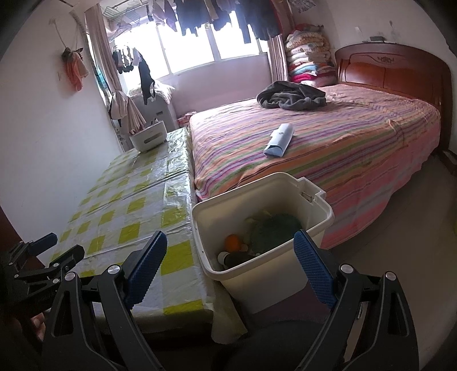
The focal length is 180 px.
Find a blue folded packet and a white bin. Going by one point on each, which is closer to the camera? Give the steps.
Blue folded packet: at (279, 140), depth ≈ 41.8 cm
White bin: at (265, 274), depth ≈ 24.4 cm
Depths: 24.4 < 41.8
Closer to the camera: white bin
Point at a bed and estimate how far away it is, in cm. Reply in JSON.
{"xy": [342, 148], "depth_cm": 41.9}
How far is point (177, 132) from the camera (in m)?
1.030
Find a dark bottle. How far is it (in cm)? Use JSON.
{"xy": [234, 258], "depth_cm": 35.2}
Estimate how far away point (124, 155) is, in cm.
103.0
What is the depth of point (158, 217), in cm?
35.0
